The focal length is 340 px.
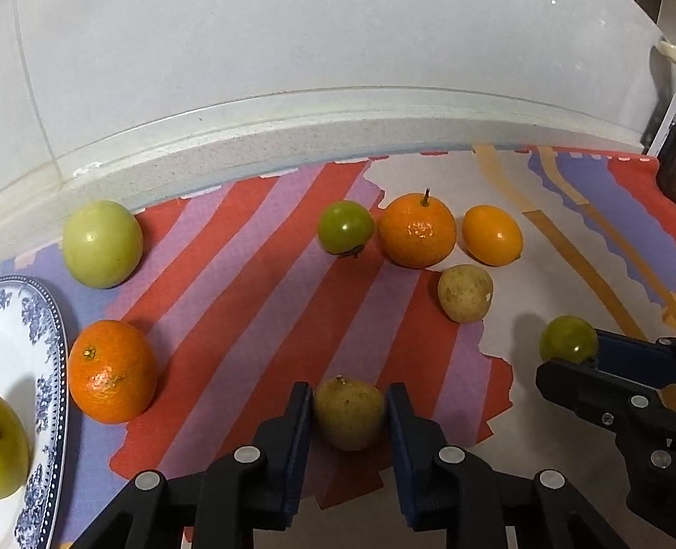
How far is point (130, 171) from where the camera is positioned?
17.3cm

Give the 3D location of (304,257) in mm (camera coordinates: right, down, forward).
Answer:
(-18, -9, 177)

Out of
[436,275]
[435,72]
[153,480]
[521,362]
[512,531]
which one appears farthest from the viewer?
[435,72]

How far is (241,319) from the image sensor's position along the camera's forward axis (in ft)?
0.489

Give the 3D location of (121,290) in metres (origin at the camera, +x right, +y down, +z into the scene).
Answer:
(-0.119, 0.006, 0.157)

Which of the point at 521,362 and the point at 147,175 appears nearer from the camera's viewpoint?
the point at 521,362

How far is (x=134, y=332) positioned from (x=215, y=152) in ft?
0.407

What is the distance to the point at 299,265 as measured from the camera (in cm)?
17.3

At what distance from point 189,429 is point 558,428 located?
159mm

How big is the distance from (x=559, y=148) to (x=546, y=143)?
0.023 meters

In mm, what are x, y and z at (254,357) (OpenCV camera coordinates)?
(-35, 35, 137)

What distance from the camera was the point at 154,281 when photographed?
162mm

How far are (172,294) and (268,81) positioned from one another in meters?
0.139

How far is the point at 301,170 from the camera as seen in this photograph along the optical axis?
213mm

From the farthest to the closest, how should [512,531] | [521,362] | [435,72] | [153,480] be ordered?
1. [435,72]
2. [521,362]
3. [512,531]
4. [153,480]

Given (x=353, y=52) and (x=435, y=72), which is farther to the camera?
(x=435, y=72)

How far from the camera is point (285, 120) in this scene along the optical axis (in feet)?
0.661

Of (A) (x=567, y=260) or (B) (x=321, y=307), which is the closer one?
(B) (x=321, y=307)

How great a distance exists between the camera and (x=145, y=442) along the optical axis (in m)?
0.107

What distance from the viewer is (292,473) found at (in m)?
0.072

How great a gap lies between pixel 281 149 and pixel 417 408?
0.172 metres

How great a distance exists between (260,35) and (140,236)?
134 millimetres

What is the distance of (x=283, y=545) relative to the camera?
86 mm
